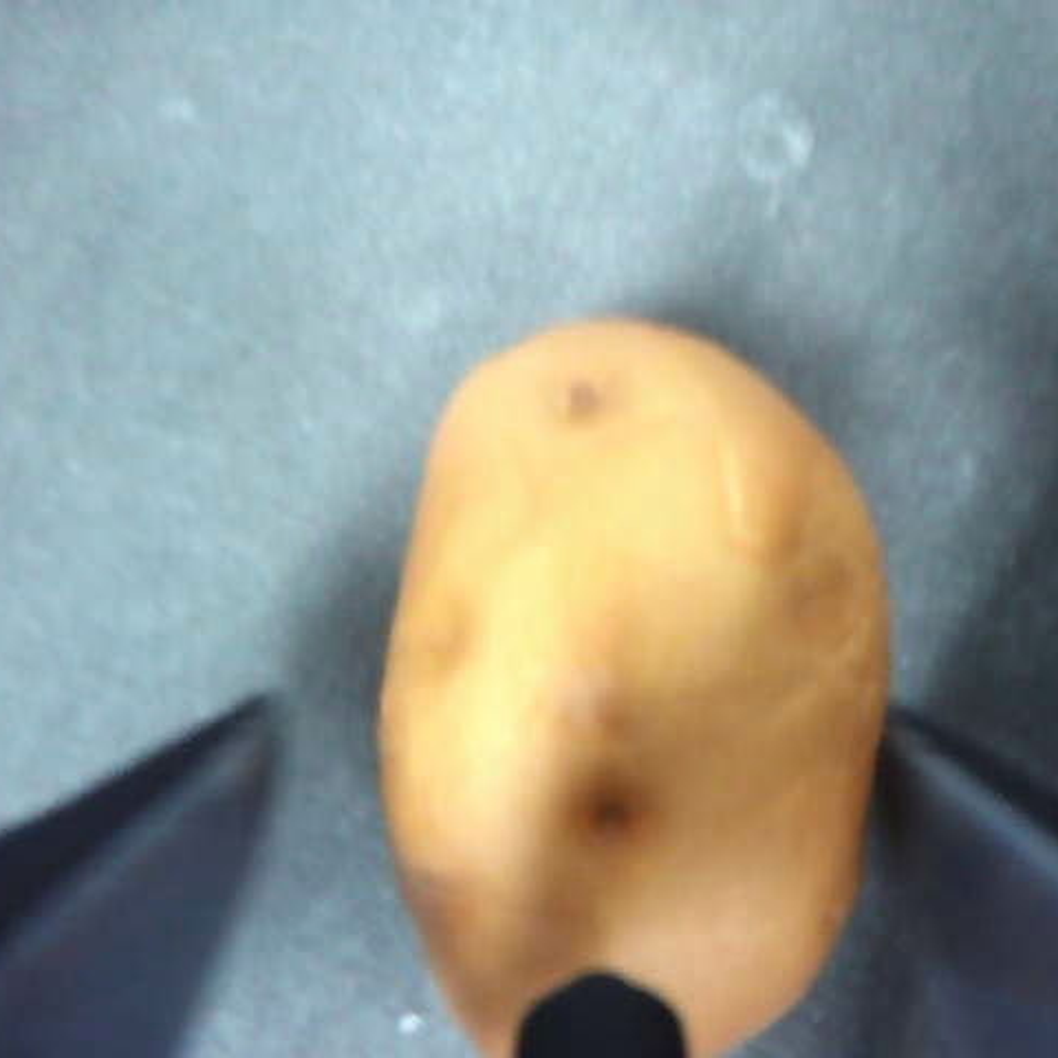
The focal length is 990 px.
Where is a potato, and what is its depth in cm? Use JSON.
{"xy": [638, 673], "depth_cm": 10.0}
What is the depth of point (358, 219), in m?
0.162
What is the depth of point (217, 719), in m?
0.118
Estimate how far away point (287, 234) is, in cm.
16.1
